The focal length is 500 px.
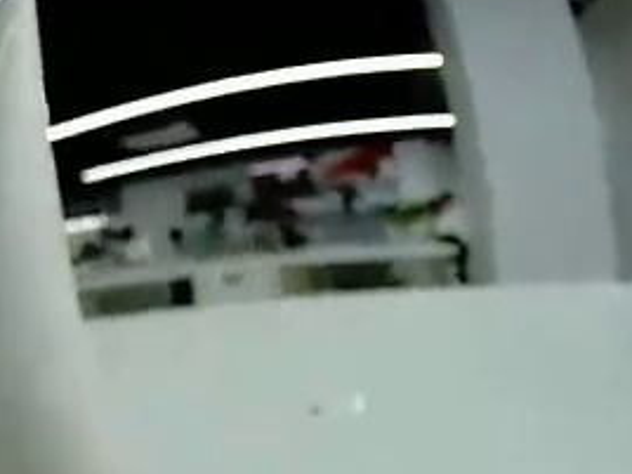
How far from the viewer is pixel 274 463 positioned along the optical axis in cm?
25.2

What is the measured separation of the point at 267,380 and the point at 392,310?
336mm

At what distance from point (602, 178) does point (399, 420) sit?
8.468 ft

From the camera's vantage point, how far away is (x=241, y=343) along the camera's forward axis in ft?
1.902

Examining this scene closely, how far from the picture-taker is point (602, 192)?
235.9cm

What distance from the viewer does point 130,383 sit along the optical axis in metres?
0.442

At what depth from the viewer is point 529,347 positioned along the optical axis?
0.442 metres

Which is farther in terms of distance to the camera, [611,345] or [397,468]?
[611,345]

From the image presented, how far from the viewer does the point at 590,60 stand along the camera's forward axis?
335.6 centimetres

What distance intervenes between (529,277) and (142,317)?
209.4cm

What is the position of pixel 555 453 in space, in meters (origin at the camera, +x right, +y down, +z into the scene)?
(0.133, 0.104, 0.228)

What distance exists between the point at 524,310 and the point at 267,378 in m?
0.388

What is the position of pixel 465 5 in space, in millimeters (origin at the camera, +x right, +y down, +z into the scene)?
(844, -1287, 2449)

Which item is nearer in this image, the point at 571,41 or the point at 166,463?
the point at 166,463

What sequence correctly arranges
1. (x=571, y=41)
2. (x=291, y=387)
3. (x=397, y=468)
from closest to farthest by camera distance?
(x=397, y=468), (x=291, y=387), (x=571, y=41)

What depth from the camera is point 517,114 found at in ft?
7.952

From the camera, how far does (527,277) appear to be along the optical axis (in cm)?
242.3
